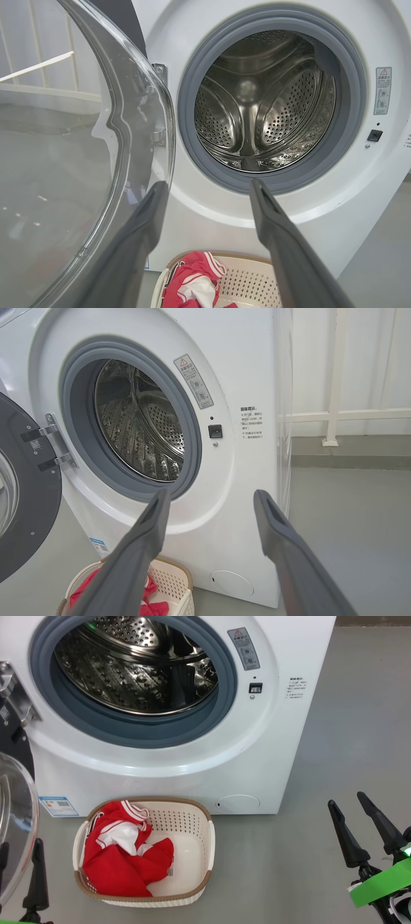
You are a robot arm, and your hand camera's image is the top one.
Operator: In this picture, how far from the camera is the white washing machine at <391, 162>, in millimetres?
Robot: 376 millimetres.
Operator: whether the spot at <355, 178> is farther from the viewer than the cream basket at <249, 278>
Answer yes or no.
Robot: No.
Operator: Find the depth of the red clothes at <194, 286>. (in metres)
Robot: 0.421 metres.
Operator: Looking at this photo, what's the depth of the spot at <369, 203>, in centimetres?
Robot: 42.1 centimetres.
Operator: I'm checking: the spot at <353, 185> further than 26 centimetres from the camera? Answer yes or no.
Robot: Yes.
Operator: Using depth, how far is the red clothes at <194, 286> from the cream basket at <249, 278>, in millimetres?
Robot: 156 millimetres.
